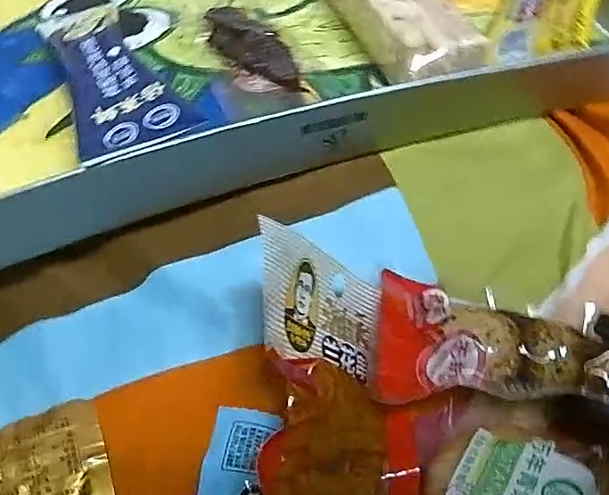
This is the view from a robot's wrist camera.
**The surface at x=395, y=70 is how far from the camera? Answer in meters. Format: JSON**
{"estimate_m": 0.264}

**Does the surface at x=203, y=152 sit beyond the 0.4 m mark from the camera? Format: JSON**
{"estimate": false}

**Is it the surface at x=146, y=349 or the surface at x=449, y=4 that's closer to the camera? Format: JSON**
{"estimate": "surface at x=146, y=349"}

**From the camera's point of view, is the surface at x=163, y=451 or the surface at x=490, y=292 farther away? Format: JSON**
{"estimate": "surface at x=490, y=292"}

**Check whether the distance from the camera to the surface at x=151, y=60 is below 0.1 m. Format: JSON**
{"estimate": false}

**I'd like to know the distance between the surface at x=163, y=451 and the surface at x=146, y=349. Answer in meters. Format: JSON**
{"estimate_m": 0.036}

